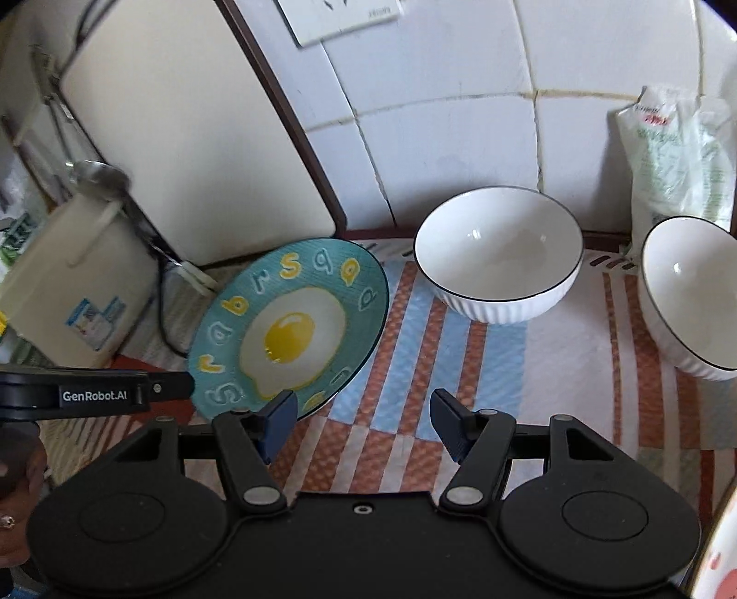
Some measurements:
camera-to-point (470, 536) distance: 4.7 cm
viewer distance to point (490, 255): 24.6 cm
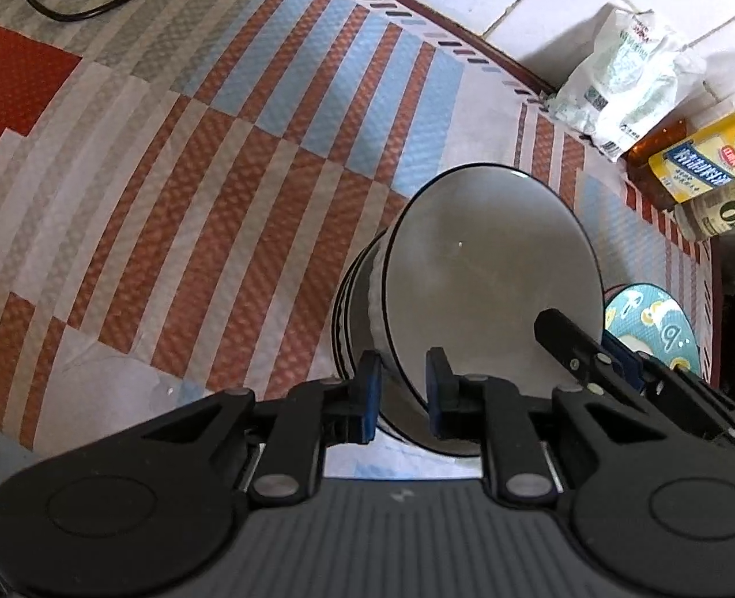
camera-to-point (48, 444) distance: 16.1 cm
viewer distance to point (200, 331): 20.4 cm
